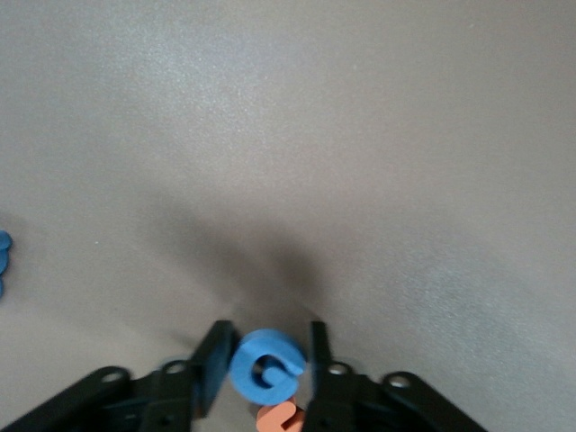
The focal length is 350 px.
Operator: Camera distance of the orange foam letter at (276,418) (cm)?
Robot: 15.6 cm
Operator: Depth difference? the surface at (355,54) vs. the surface at (412,380). [cm]
Robot: 3.4 cm
Operator: Is the surface at (148,395) in front of the surface at (539,24), as seen from the camera? (yes/no)
Robot: Yes
Operator: Is distance camera to the surface at (454,179) smaller than 9.4 cm? (yes/no)
Robot: No
Operator: In the actual world, the surface at (412,380) is how far from the orange foam letter at (276,418) (cm)?
Robot: 7.6 cm
